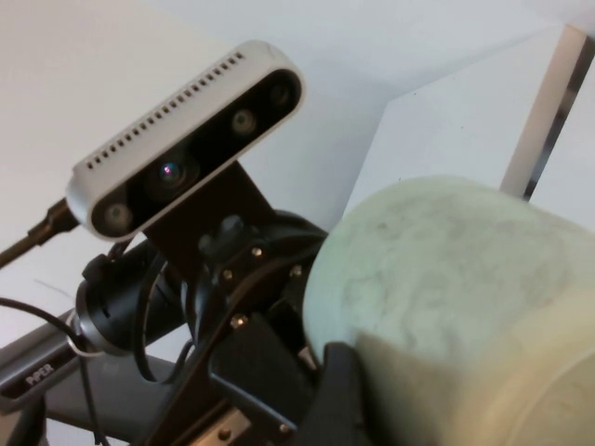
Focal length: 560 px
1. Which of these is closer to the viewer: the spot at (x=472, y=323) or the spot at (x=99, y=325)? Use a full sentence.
Between the spot at (x=472, y=323) and the spot at (x=99, y=325), the one more in the foreground is the spot at (x=472, y=323).
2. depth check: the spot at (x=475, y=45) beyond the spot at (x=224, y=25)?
No
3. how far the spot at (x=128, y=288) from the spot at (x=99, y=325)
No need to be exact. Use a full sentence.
As the crow flies, the spot at (x=128, y=288) to the spot at (x=99, y=325) is 3 cm.
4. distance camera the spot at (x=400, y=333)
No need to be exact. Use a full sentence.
The distance from the camera to the spot at (x=400, y=333) is 11 cm.
